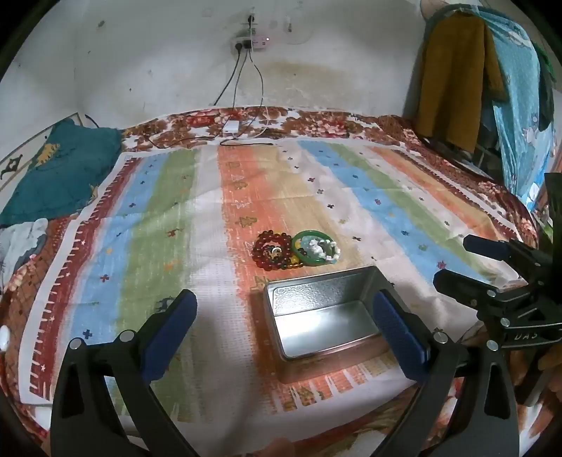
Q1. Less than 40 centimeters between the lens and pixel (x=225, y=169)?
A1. no

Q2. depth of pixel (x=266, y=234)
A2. Close to 38.2 centimeters.

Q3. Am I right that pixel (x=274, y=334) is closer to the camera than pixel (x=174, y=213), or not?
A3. yes

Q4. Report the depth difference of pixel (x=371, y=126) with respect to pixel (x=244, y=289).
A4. 77.6 centimeters.

